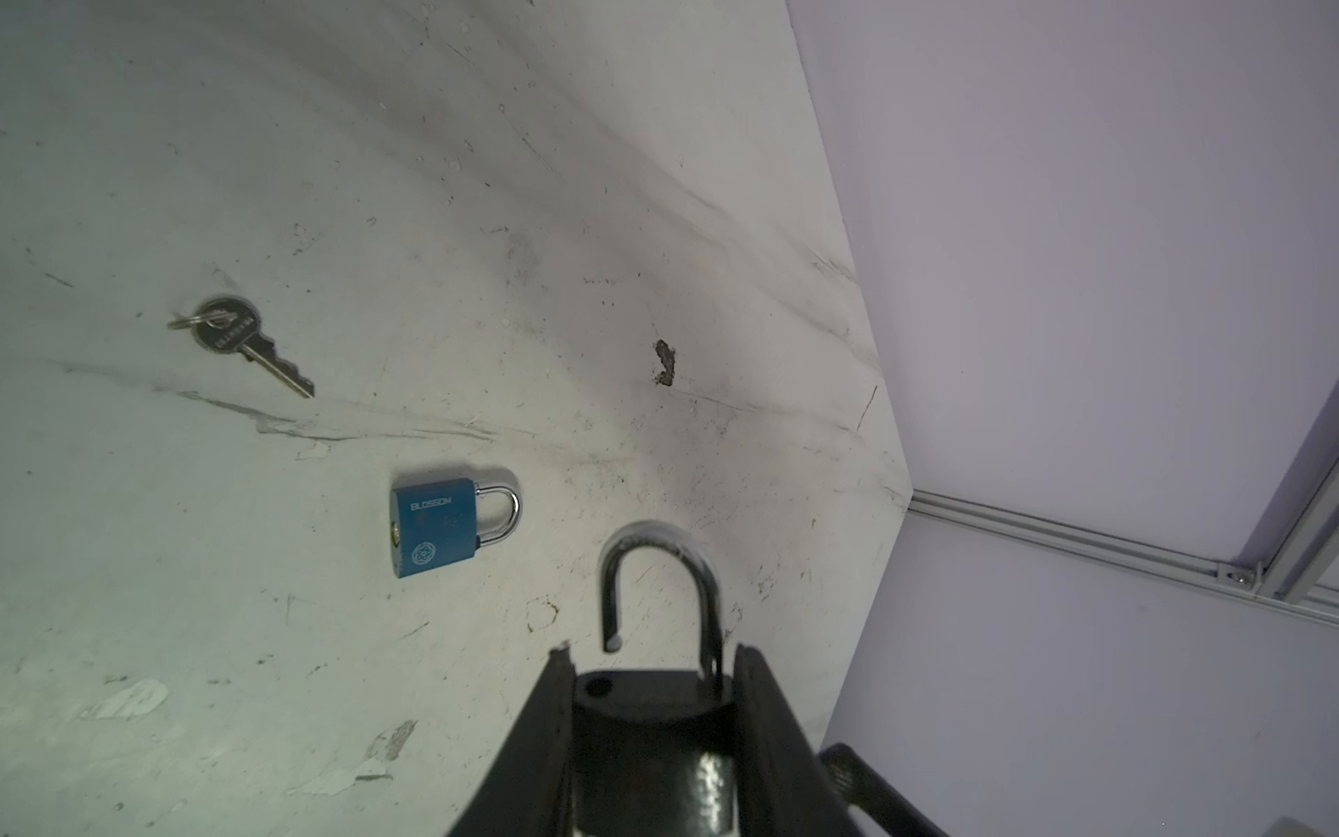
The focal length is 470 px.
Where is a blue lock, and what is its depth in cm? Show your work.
Location: (434, 524)
Edges: (391, 534), (519, 514)
Size in pixels = √((519 − 391)² + (534 − 514)²) = 130 px
Physical size ≈ 6.5 cm
Distance from the camera = focal length × physical size / size in pixels = 470 × 6.5 / 130 = 23.5 cm
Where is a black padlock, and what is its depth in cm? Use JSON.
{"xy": [653, 722], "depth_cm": 8.5}
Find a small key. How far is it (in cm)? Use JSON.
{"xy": [234, 335], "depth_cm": 17.0}
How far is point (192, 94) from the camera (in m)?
0.16
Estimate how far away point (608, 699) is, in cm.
9.0
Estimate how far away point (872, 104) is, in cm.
41.5
